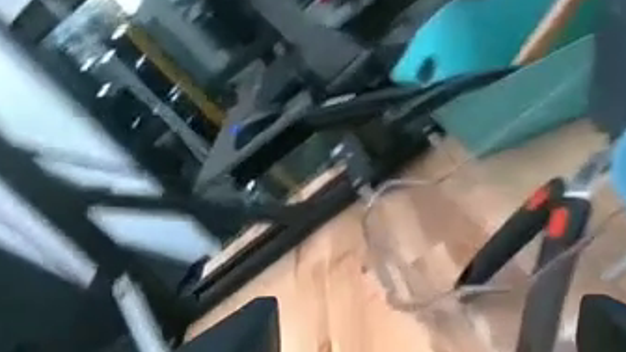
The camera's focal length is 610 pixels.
| lens-to-spot at pixel (x=51, y=77) distance | 3837 mm |
| measured depth of the spot at pixel (x=531, y=114) | 559 mm |
| depth of the spot at pixel (x=2, y=75) | 3773 mm |
| the spot at pixel (x=578, y=36) or the spot at pixel (x=612, y=250) farther away | The spot at pixel (x=578, y=36) |
| farther target (the spot at pixel (x=86, y=192), the spot at pixel (x=539, y=207)) | The spot at pixel (x=86, y=192) |
